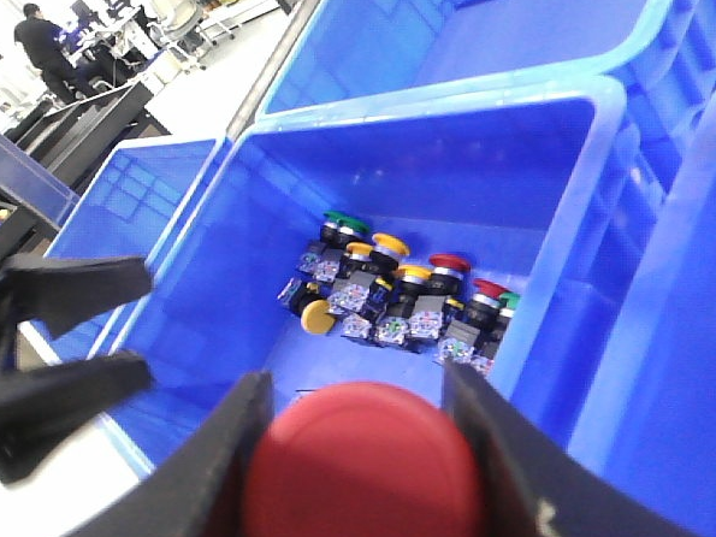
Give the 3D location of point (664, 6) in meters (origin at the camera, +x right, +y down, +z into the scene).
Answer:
(0.150, -0.128, 0.288)

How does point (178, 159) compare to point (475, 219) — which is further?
point (178, 159)

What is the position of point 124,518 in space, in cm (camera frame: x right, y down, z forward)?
(-2.7, 2.9, 7.0)

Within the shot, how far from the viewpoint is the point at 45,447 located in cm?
26.0

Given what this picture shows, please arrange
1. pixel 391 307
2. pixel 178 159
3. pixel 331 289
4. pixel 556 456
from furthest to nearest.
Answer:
pixel 178 159 → pixel 331 289 → pixel 391 307 → pixel 556 456

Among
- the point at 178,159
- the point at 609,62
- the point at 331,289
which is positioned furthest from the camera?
the point at 178,159

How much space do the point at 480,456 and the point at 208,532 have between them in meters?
0.041

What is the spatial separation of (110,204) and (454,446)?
101.8 cm

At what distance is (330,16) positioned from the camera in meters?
0.657

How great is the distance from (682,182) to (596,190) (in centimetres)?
3.2

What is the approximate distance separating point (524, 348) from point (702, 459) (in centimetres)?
10.9

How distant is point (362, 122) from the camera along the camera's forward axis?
18.53 inches

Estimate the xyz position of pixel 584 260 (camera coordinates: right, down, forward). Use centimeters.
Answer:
(9.9, -0.3, 25.9)

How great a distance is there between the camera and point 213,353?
621 mm

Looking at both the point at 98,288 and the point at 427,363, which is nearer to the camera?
the point at 98,288

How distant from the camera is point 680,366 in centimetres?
24.6

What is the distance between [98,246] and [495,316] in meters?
0.770

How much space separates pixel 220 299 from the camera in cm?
61.8

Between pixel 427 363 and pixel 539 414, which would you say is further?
pixel 427 363

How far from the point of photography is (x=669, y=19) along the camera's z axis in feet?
0.973

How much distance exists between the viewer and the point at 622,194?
0.278m

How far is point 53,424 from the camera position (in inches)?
10.19

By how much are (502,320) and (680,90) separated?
0.648 feet
